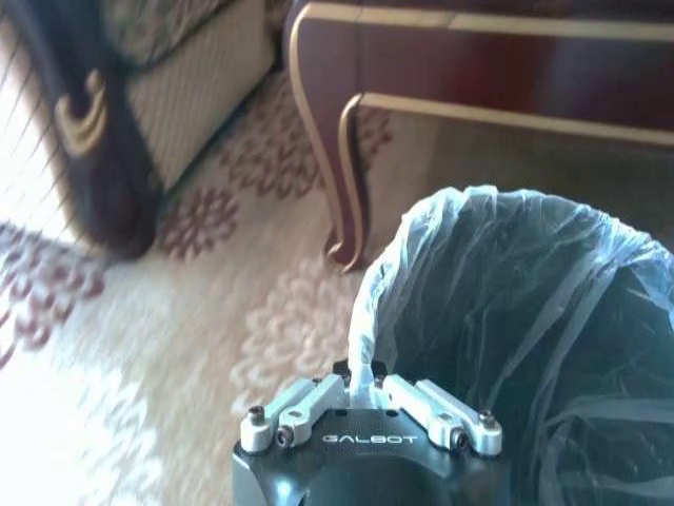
depth of the table located at (442,63)
approximately 48.6 centimetres
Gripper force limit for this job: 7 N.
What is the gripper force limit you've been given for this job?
The gripper force limit for this job is 7 N.
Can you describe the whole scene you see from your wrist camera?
My gripper is at the rim of a bin lined with a thin, clear plastic bag. Behind it is dark reddish furniture with gold trim and a curved leg, and another piece with a dark, gold-decorated leg stands at the left. The floor is covered by a beige carpet with a flower-like pattern, and bright light falls on its left side.
What's the camera's distance to point (132,365)?
approximately 66.3 centimetres
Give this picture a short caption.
Robot gripper at the edge of a lined bin
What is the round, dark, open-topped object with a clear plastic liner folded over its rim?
A lined trash bin
